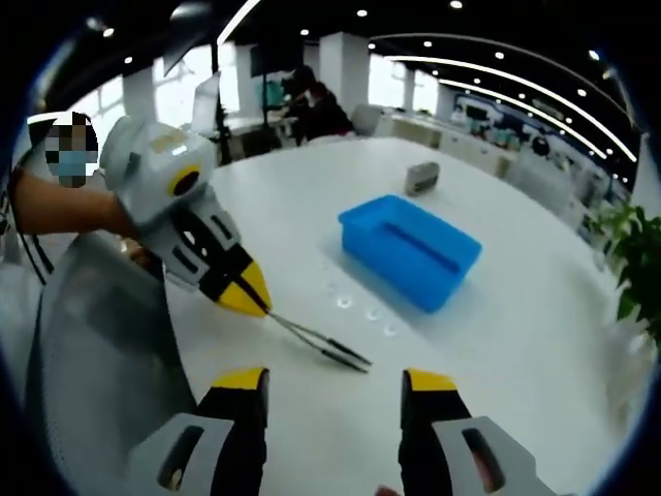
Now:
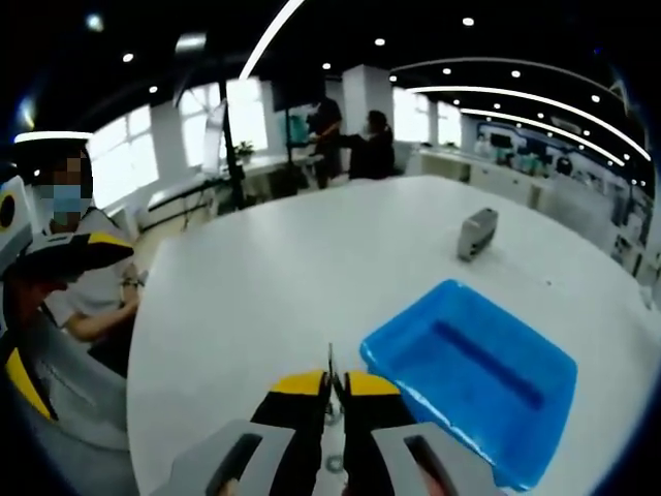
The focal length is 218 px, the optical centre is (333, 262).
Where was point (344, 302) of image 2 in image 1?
[323, 213]
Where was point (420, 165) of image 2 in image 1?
[391, 129]
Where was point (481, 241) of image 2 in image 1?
[424, 182]
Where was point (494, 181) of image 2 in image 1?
[462, 149]
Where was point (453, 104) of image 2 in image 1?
[432, 74]
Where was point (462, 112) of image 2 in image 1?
[440, 82]
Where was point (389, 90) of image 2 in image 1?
[367, 57]
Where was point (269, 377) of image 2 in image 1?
[278, 252]
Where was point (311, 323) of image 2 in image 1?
[302, 224]
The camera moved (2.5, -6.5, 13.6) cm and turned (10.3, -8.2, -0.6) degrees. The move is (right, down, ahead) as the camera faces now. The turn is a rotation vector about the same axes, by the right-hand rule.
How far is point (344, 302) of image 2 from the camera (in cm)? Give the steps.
In image 1: (323, 213)
Lens distortion: small
Corrected for the turn = (323, 213) rotated by (-10.3, 8.2, 0.6) degrees = (355, 253)
Shift in y = 253 - 302 = -49 px
Pixels from centre = 253 - 262 = -9 px
Depth = (focal length * move down - pixels from centre * move ahead) / shift = (218 * (-6.5) - (-9) * 13.6) / (-49) = (-1417 - (-122.4)) / (-49) = -1294.6 / (-49) = 26.4 cm
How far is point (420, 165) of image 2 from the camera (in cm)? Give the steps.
In image 1: (391, 129)
Lens distortion: too large to triangulate
Estimated depth ~ 258.0 cm
